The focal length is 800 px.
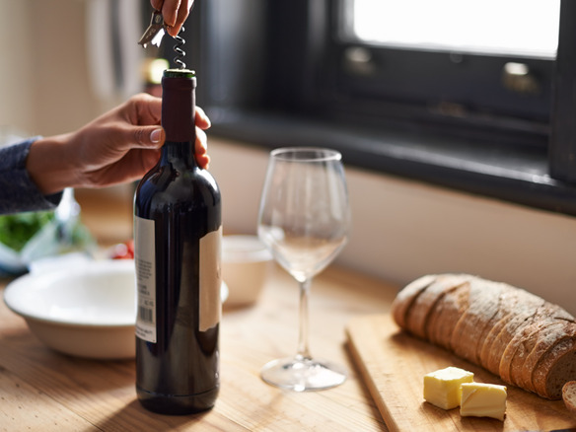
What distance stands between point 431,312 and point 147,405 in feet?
1.25

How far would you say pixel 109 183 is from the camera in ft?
3.63

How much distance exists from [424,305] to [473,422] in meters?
0.24

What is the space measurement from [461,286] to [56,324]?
511 millimetres

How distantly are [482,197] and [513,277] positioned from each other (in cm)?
13

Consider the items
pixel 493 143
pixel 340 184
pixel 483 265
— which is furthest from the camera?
pixel 493 143

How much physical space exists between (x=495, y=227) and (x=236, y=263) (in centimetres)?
41

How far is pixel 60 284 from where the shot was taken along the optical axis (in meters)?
1.17

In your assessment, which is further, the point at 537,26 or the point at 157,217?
the point at 537,26

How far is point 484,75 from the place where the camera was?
1.51m

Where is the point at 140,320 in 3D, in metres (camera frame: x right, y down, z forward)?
(-0.16, 0.11, 0.88)

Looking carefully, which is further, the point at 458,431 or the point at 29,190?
the point at 29,190

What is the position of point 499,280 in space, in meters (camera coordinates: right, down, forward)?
(0.33, 0.10, 1.25)

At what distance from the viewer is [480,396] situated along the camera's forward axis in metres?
0.83

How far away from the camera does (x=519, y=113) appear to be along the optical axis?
146 cm

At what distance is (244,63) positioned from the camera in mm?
1849

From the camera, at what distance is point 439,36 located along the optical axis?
5.21 feet

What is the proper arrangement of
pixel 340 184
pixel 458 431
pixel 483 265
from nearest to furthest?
1. pixel 458 431
2. pixel 340 184
3. pixel 483 265

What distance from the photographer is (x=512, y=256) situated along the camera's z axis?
1.22 metres

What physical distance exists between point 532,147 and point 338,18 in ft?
1.84

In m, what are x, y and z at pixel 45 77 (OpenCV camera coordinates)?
(-0.70, -0.40, 2.34)

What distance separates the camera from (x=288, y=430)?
86cm
